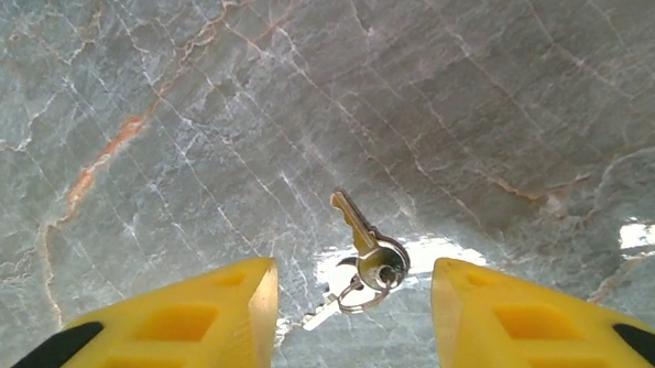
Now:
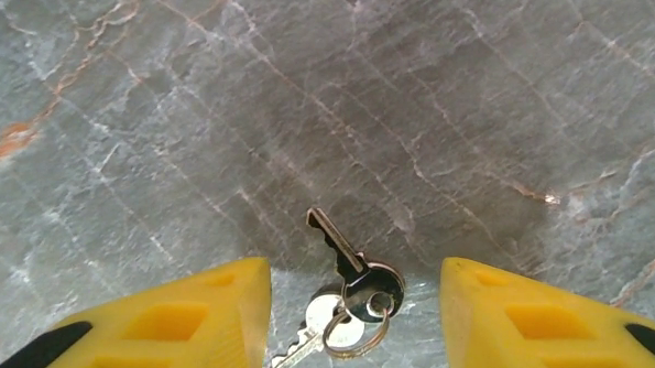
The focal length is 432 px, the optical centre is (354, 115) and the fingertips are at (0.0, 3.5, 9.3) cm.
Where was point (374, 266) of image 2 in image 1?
[382, 245]
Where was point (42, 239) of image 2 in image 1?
[144, 204]
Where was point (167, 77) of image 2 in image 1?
[233, 85]
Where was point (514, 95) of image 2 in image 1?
[497, 105]
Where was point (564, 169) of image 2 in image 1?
[542, 170]
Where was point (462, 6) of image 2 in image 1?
[452, 31]
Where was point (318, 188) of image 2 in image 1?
[340, 176]
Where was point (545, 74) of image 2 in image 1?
[523, 88]
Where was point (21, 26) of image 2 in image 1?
[139, 47]
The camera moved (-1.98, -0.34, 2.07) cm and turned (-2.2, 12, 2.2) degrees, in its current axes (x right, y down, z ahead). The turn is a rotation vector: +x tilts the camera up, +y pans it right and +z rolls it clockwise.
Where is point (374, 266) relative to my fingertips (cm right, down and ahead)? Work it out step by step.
In image 1: (382, 245)
Lens distortion: small
Corrected for the turn = (382, 245) rotated by (2.2, -12, -2.2) degrees = (296, 229)
Parallax in x = 296 − 374 = -78 px
Pixels from centre = 296 − 354 = -58 px
Depth = (focal length × move right − pixels from centre × move ahead) ÷ parallax = (432 × (-1.98) − (-58) × 2.07) ÷ (-78) = (-855.36 − (-120.06)) ÷ (-78) = -735.3 ÷ (-78) = 9.4 cm
Right of the camera = (x − centre x) × depth ÷ focal length = (374 − 354) × 9.4 ÷ 432 = 0.4 cm
Down from the camera = (y − centre y) × depth ÷ focal length = (266 − 115) × 9.4 ÷ 432 = 3.3 cm
Offset = (right, down, depth) − fingertips = (0.4, 3.3, 9.4) − (0.0, 3.5, 9.3) = (0.4, -0.2, 0.1) cm
Would closing now pinch that exact spot? yes
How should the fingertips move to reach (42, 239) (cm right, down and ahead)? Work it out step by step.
In image 1: (144, 204)
Lens distortion: small
Corrected for the turn = (144, 204) rotated by (2.2, -12, -2.2) degrees = (24, 209)
Parallax in y = 209 − 239 = -30 px
Pixels from centre = 209 − 115 = 94 px
Depth = (focal length × move down − pixels from centre × move ahead) ÷ parallax = (432 × (-0.34) − 94 × 2.07) ÷ (-30) = (-146.88 − 194.58) ÷ (-30) = -341.46 ÷ (-30) = 11.4 cm
Right of the camera = (x − centre x) × depth ÷ focal length = (42 − 354) × 11.4 ÷ 432 = -8.2 cm
Down from the camera = (y − centre y) × depth ÷ focal length = (239 − 115) × 11.4 ÷ 432 = 3.3 cm
Offset = (right, down, depth) − fingertips = (-8.2, 3.3, 11.4) − (0.0, 3.5, 9.3) = (-8.2, -0.2, 2.1) cm
Would closing now pinch that exact spot? no
